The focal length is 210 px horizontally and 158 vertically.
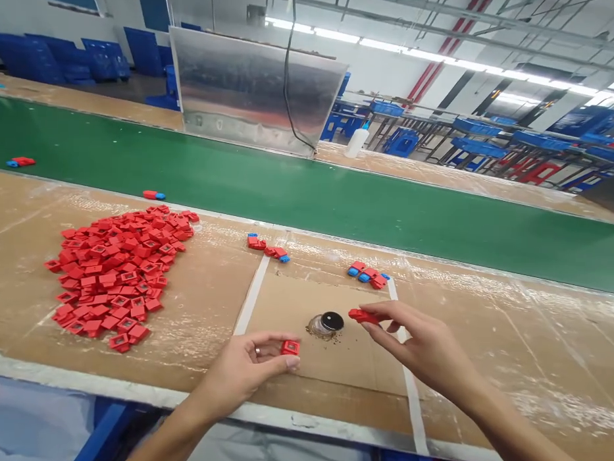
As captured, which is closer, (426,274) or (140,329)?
(140,329)

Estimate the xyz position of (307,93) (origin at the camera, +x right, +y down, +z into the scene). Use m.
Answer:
(-0.005, -0.657, 0.794)

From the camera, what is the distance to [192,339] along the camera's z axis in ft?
0.90

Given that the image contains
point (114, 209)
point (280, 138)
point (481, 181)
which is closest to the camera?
point (114, 209)

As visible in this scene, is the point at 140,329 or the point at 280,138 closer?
the point at 140,329

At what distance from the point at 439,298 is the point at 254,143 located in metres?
0.98

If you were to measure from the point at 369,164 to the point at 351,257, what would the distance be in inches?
31.47

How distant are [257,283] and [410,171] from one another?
44.04 inches

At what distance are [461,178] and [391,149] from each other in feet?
9.15

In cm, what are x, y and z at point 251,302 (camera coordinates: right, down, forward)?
(-9.5, 16.1, 34.0)

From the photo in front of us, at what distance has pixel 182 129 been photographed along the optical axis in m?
0.89

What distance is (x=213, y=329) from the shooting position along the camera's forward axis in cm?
29.2

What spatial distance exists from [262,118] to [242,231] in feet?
2.46

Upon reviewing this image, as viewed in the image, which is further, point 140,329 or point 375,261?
point 375,261

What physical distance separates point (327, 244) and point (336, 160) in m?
0.72

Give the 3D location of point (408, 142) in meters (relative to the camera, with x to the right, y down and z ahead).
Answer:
(1.679, -1.955, 3.933)

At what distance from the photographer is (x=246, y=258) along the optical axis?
41.1 centimetres

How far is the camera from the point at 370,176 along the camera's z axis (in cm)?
99.3

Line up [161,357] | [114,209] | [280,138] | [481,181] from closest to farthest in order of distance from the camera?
1. [161,357]
2. [114,209]
3. [280,138]
4. [481,181]

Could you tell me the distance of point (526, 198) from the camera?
127.4 cm

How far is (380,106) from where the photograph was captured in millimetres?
3021

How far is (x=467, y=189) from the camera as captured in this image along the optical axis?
1182 mm

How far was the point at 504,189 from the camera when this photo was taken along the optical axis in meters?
1.30
